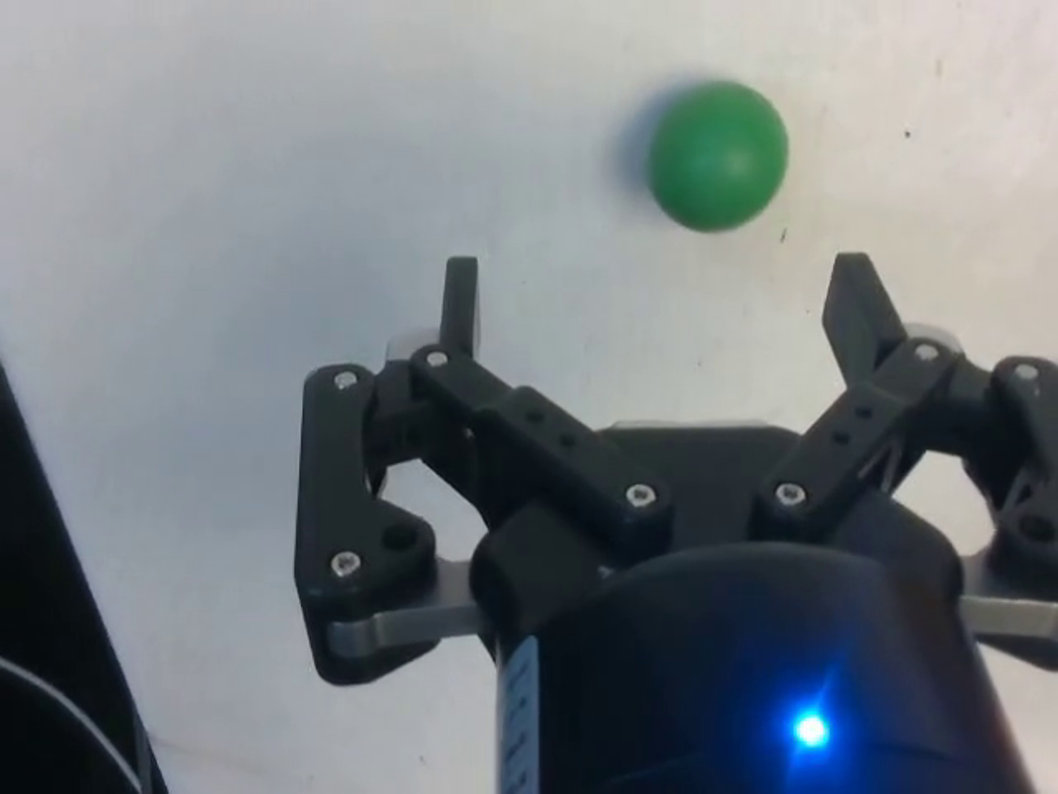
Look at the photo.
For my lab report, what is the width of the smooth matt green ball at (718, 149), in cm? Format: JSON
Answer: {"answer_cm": 4.0}
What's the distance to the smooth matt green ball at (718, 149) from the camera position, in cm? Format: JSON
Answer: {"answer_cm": 29.3}
